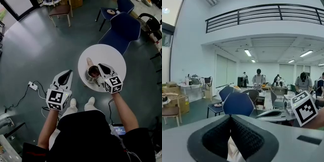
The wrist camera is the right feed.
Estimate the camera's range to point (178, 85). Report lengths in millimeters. 1923 mm
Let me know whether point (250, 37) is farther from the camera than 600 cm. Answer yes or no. No
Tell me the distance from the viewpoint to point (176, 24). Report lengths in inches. 71.3 in
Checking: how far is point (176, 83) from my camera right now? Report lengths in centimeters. 192.0 cm
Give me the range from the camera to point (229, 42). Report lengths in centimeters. 385.1 cm
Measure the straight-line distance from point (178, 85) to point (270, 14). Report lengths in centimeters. 443.8 cm
